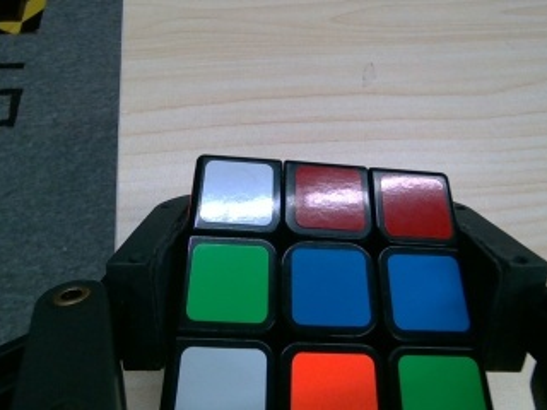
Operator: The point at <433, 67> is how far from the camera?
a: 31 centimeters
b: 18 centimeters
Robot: b
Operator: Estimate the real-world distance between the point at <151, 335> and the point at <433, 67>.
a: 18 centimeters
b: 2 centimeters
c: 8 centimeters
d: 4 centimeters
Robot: a
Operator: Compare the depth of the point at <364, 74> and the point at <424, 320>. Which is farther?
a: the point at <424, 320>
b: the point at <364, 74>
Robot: b
